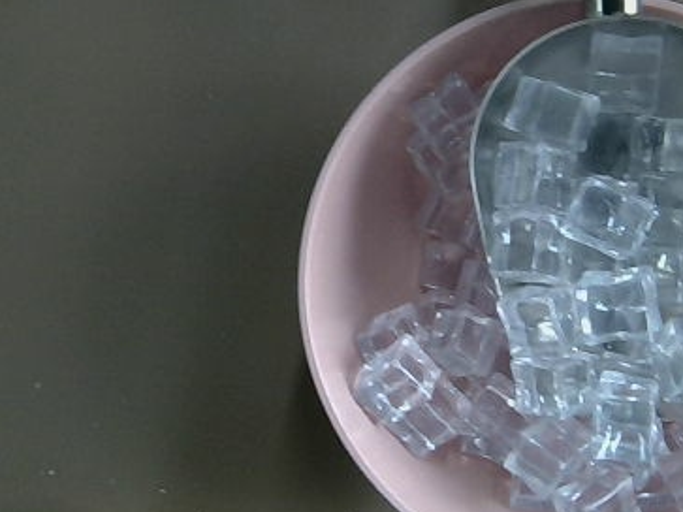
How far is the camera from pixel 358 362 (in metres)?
0.337

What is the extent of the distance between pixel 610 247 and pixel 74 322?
0.799ft

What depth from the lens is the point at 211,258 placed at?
40.1 cm

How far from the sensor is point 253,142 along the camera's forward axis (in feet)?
1.317

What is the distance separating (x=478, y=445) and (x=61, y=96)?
0.247 m

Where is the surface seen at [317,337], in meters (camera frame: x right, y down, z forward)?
(-0.008, 0.028, 0.302)

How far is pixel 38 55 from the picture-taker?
16.28 inches

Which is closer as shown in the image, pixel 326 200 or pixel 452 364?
pixel 326 200

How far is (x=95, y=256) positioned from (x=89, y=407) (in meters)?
0.069

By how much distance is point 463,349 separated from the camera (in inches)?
13.12

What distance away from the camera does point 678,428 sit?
322mm

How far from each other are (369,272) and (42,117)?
0.177 metres

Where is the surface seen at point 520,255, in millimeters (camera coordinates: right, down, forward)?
(63, 0, 302)

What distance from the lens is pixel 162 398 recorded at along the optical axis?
0.400 metres

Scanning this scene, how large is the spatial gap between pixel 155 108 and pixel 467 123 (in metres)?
0.157

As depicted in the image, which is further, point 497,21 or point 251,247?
point 251,247

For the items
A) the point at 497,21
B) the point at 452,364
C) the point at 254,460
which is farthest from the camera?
the point at 254,460

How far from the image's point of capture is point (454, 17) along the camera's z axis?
1.296 ft

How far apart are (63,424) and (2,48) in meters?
0.177

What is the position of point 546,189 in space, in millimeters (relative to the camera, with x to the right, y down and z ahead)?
(72, -23, 301)

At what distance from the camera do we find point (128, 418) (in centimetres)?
40.1

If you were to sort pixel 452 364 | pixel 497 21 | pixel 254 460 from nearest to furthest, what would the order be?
pixel 497 21
pixel 452 364
pixel 254 460

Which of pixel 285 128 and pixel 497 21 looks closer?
pixel 497 21
